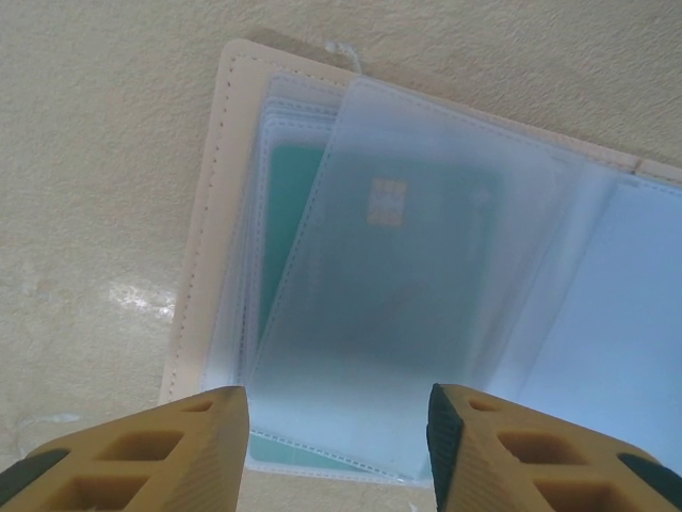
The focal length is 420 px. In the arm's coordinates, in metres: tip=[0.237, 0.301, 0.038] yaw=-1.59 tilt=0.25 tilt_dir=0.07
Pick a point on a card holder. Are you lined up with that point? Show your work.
Card holder: pixel (198, 267)
Where the gripper would land: (343, 369)
Error right in the image ≈ -0.038 m
Error up in the image ≈ 0.026 m
Image right, in the arm's axes = (cos(yaw), sin(yaw)) = (cos(-1.59), sin(-1.59)) = (-0.019, -1.000)
Image up, in the arm's axes = (-sin(yaw), cos(yaw)) = (1.000, -0.019)
Move = error right × image right + error up × image up = -0.038 × (-0.019, -1.000) + 0.026 × (1.000, -0.019) = (0.027, 0.038) m
Goal = tip + move = (0.237, 0.301) + (0.027, 0.038) = (0.264, 0.339) m
Length of the move = √(0.027² + 0.038²) = 0.047 m
Lined up (within 0.02 m)? 0.047 ≥ 0.02, so no
